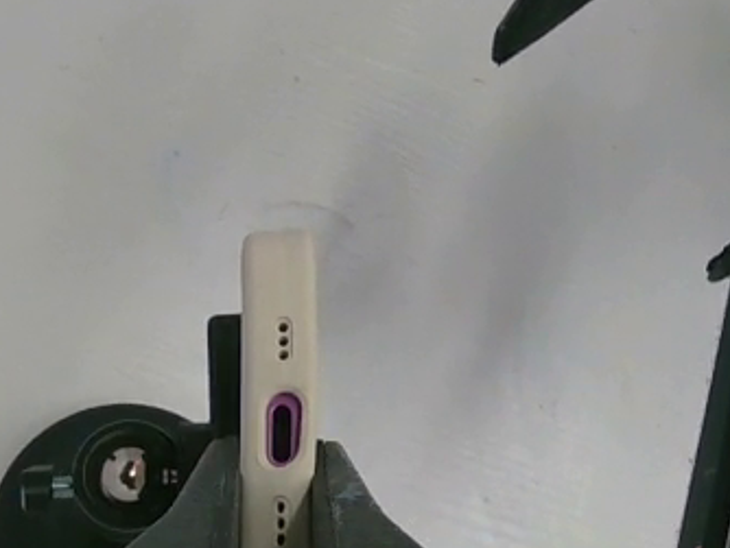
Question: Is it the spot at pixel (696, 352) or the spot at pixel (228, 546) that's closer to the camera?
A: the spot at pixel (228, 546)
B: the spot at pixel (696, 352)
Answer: A

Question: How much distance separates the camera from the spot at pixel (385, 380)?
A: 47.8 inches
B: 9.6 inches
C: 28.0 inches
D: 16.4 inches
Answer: D

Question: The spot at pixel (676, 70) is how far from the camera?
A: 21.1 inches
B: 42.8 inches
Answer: A

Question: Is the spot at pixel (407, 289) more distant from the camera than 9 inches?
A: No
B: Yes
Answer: B

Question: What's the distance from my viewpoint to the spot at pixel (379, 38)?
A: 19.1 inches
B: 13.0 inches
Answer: A

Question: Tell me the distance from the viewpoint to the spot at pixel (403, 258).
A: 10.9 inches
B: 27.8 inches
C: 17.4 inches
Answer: C

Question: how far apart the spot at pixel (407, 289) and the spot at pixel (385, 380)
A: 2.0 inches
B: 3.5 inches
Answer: A

